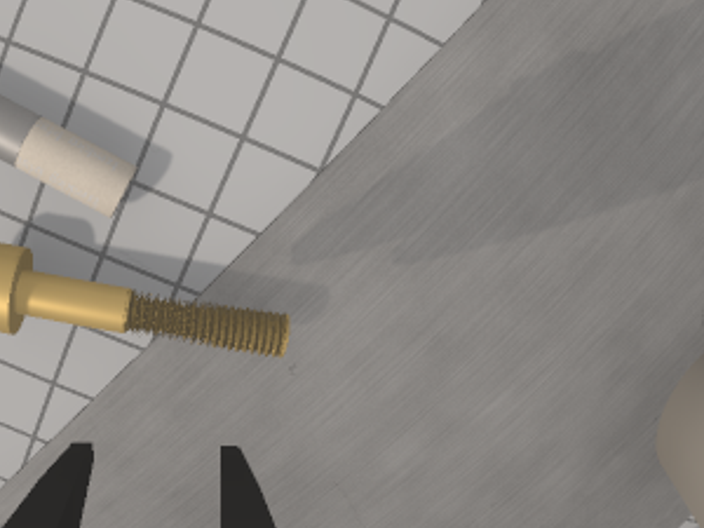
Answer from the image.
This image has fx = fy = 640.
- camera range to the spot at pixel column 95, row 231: 157 millimeters
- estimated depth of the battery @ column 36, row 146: 134 millimeters
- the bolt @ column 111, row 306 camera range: 146 millimeters
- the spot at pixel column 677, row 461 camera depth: 205 millimeters
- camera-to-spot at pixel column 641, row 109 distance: 177 millimeters
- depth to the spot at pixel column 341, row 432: 191 millimeters
